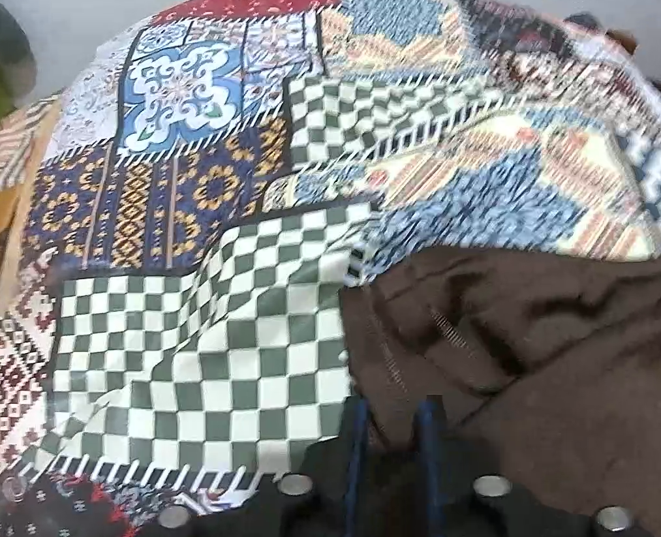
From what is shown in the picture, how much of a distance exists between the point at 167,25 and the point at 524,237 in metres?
0.454

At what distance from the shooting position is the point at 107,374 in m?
0.245

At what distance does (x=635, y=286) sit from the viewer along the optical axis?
14.5 cm

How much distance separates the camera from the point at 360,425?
3.75 inches

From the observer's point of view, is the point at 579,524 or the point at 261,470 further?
the point at 261,470

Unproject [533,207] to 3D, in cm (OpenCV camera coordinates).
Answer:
(11.0, -3.6, 19.9)

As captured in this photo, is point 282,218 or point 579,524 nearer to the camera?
point 579,524

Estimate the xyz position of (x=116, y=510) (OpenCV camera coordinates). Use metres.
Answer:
(-0.114, 0.115, 0.154)

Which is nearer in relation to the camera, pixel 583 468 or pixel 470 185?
pixel 583 468

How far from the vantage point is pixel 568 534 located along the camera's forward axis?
5.2 cm

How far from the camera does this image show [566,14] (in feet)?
3.481

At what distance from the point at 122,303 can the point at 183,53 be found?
0.261 m

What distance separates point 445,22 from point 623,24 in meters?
1.373

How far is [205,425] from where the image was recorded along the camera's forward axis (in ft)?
0.581

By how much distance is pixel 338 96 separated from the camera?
1.034 feet

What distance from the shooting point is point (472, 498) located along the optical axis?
0.214 ft

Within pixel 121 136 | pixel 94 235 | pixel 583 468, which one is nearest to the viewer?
pixel 583 468

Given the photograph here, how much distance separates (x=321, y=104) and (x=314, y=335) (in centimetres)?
20.8

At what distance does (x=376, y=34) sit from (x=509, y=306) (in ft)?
1.228

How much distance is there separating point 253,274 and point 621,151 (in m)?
0.247

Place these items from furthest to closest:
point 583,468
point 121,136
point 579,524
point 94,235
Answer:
point 121,136
point 94,235
point 583,468
point 579,524

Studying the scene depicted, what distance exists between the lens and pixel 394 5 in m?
0.411

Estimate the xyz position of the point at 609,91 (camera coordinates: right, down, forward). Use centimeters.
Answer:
(30.9, -21.9, 35.0)
